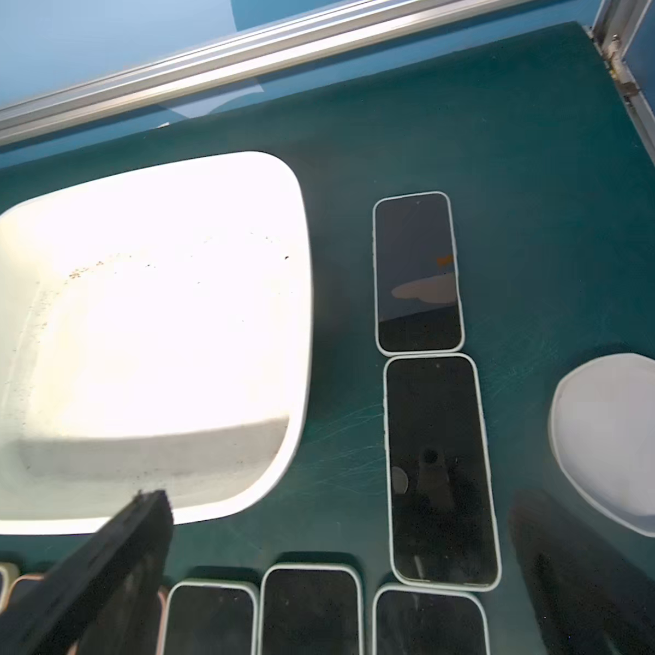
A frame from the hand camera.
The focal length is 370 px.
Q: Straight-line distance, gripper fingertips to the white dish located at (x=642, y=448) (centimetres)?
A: Approx. 27.2 centimetres.
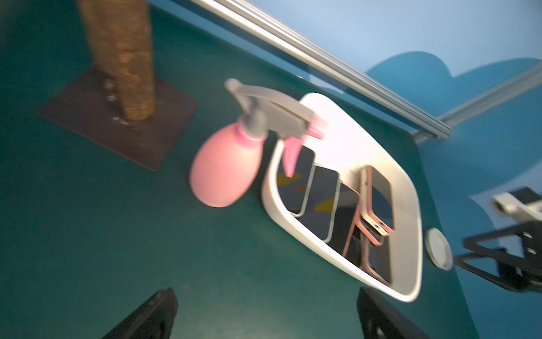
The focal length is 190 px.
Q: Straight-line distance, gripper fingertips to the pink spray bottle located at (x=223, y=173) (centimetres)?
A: Approx. 14.5 centimetres.
